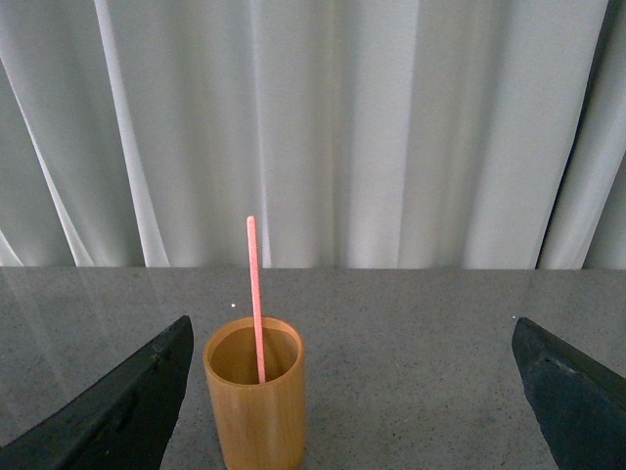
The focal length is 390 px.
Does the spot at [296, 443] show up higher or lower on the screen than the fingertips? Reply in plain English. In the picture, the spot at [296, 443] appears lower than the fingertips.
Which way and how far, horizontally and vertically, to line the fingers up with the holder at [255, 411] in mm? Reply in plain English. 52 mm to the left and 189 mm down in the gripper frame.
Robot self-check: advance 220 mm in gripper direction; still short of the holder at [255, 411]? no
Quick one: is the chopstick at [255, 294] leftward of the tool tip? yes
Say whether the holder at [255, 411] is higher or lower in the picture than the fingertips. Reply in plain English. The holder at [255, 411] is lower in the picture.
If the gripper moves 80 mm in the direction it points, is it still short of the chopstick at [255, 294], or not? yes
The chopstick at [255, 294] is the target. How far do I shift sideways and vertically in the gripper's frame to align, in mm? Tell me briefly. You'd move 59 mm to the left and 142 mm down.
